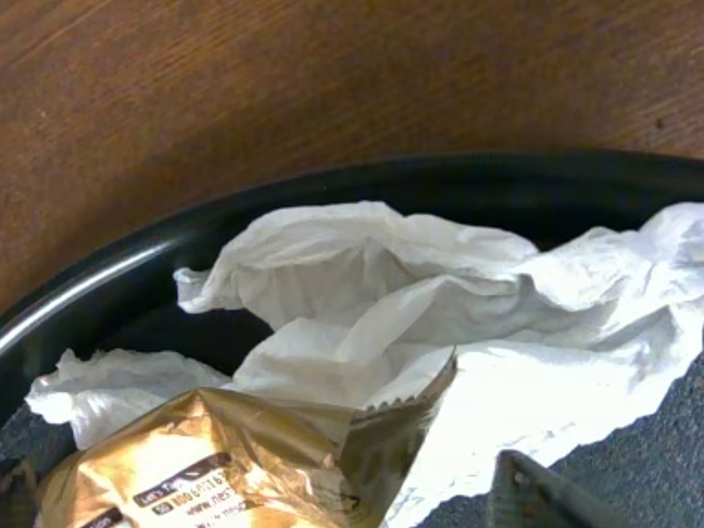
Operator: Please report how much more distance separates the camera from the spot at <219, 325> than from the spot at <583, 277>. In cm, please. No need to be exact.
Robot: 3 centimeters
Operator: i need the depth for the spot at <296, 420>
In cm, please. No need to be exact.
Robot: 10 centimeters
Operator: depth from camera for the spot at <477, 211>
In cm, please. No need to be exact.
Robot: 12 centimeters
Operator: The spot at <378, 259> is how far from the camera, in cm? No need to be exact.
Robot: 11 centimeters
